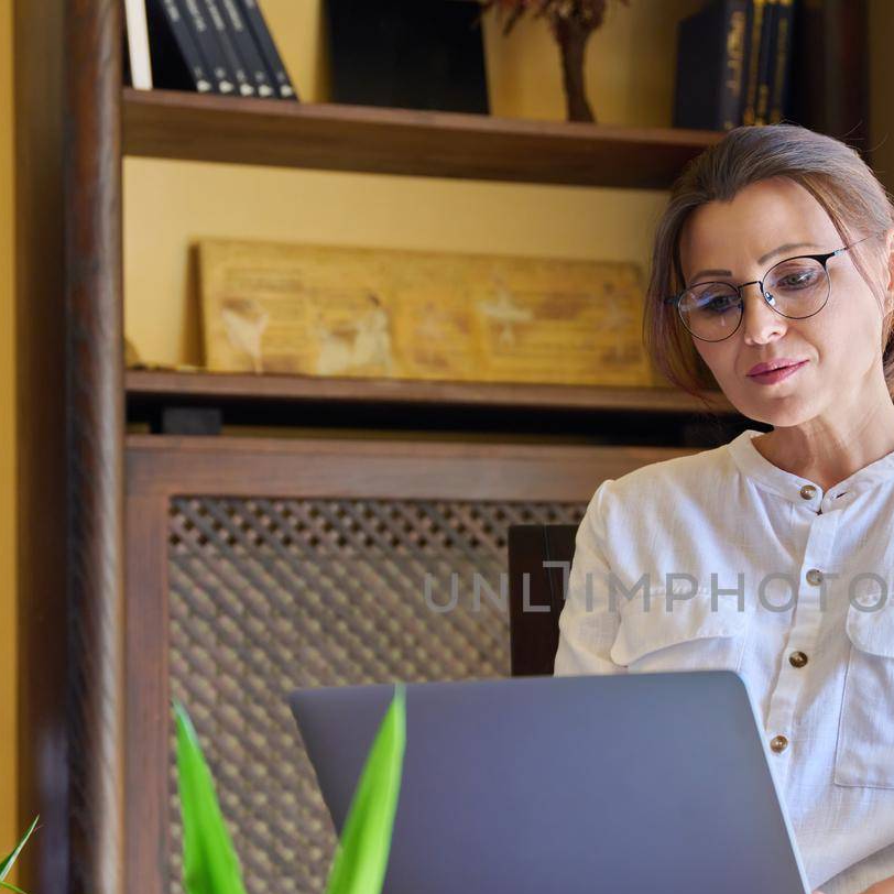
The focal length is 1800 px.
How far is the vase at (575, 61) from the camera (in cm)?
290.8
